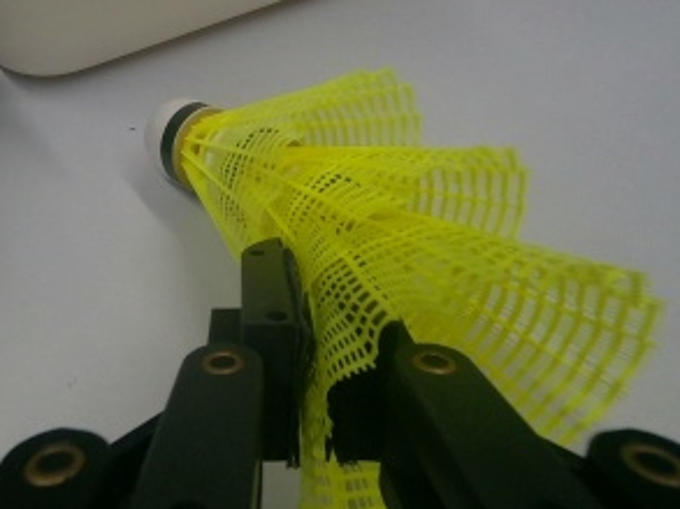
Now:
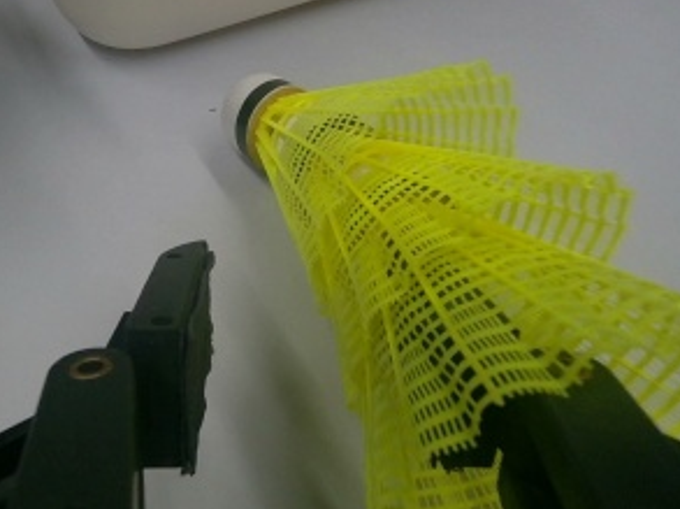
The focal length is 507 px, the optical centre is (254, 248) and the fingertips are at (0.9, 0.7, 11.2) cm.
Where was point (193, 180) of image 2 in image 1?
[121, 201]
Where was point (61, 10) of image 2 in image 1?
out of view
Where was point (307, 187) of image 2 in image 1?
[241, 189]
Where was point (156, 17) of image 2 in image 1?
[71, 44]
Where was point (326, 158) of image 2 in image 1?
[257, 163]
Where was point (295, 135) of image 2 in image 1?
[225, 146]
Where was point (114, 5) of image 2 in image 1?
[30, 35]
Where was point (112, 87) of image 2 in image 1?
[34, 114]
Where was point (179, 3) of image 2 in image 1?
[93, 29]
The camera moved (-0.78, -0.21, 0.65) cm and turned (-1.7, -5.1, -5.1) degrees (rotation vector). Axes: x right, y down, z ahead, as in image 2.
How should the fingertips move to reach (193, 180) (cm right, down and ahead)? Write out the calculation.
Match in image 1: (121, 201)
Lens distortion: small
Without the rotation = (121, 201) rotated by (1.7, 5.1, 5.1) degrees = (173, 177)
Shift in x = 173 − 193 = -20 px
Pixels from centre = 173 − 254 = -81 px
Depth = (focal length × move right − pixels from centre × move ahead) ÷ shift = (507 × (-0.78) − (-81) × 0.65) ÷ (-20) = (-395.46 − (-52.65)) ÷ (-20) = -342.81 ÷ (-20) = 17.1 cm
Right of the camera = (x − centre x) × depth ÷ focal length = (193 − 254) × 17.1 ÷ 507 = -2.1 cm
Down from the camera = (y − centre y) × depth ÷ focal length = (180 − 248) × 17.1 ÷ 507 = -2.3 cm
Offset = (right, down, depth) − fingertips = (-2.1, -2.3, 17.1) − (0.9, 0.7, 11.2) = (-3.0, -3.0, 5.9) cm
If I closed now, would that point be between the fingertips? no
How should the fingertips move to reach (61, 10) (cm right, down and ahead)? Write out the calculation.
Match in image 1: out of view, so can't triangulate
Depth ≈ 19.4 cm
Right of the camera = (x − centre x) × depth ÷ focal length = (61 − 254) × 19.4 ÷ 507 = -7.4 cm
Down from the camera = (y − centre y) × depth ÷ focal length = (10 − 248) × 19.4 ÷ 507 = -9.1 cm
Offset = (right, down, depth) − fingertips = (-7.4, -9.1, 19.4) − (0.9, 0.7, 11.2) = (-8.3, -9.8, 8.2) cm
If I closed now, would that point be between the fingertips? no
